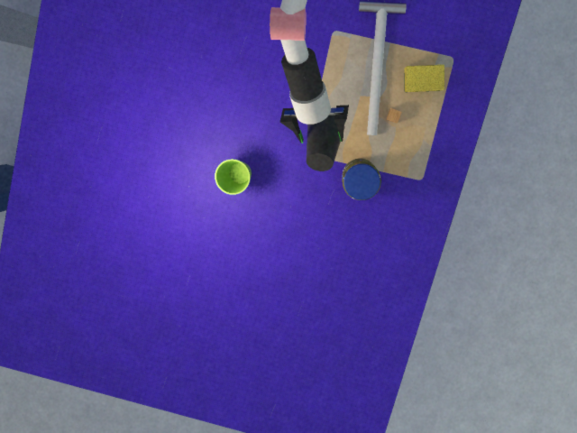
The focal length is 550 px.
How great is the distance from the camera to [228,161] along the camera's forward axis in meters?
1.337

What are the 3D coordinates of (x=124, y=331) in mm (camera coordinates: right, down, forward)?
(-446, 314, 1528)

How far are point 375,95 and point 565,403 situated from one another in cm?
181.0

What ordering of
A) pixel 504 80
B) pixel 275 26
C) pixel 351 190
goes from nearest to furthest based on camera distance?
pixel 275 26
pixel 351 190
pixel 504 80

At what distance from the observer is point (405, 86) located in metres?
1.330

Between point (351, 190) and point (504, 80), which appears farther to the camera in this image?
point (504, 80)

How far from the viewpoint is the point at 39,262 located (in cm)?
151.6

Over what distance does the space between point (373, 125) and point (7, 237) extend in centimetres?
101.3

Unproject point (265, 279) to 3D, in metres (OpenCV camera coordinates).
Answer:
(-0.060, 0.166, 1.466)

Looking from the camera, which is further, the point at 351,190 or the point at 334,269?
the point at 334,269

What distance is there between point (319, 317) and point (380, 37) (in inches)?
28.60

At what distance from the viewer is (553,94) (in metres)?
2.151

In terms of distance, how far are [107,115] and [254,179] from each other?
408mm

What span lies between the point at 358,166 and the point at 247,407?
0.753 m

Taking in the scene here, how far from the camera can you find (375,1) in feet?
4.277

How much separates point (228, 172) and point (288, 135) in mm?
180

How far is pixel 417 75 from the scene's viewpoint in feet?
4.278

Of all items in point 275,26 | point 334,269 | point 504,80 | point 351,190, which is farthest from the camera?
point 504,80

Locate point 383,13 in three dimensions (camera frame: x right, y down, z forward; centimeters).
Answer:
(22.6, -48.0, 130.2)

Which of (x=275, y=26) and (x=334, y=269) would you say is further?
(x=334, y=269)

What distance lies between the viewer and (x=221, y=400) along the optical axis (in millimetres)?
1537

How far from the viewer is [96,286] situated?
151.3 cm

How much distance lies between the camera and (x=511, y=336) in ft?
7.648
